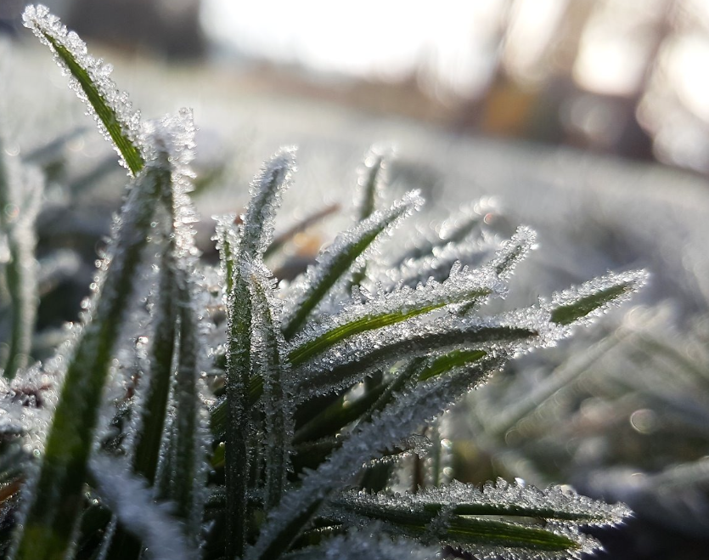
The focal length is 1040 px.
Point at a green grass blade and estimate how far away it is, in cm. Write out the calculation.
Pixel: (187, 418)
Endpoints: (182, 270), (192, 543)
Size in the image = √((192 - 182)² + (543 - 270)²) = 273 px
True size ≈ 2.3 cm
Distance from the camera = focal length × true size / size in the image = 1040 × 2.3 / 273 = 8.8 cm
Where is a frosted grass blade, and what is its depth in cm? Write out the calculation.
Pixel: (493, 501)
Endpoints: (335, 499), (628, 509)
Size in the image = √((628 - 335)² + (509 - 499)²) = 293 px
True size ≈ 2.8 cm
Distance from the camera = focal length × true size / size in the image = 1040 × 2.8 / 293 = 9.9 cm
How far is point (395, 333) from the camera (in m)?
0.097
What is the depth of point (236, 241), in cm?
10.3
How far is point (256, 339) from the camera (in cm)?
9.9
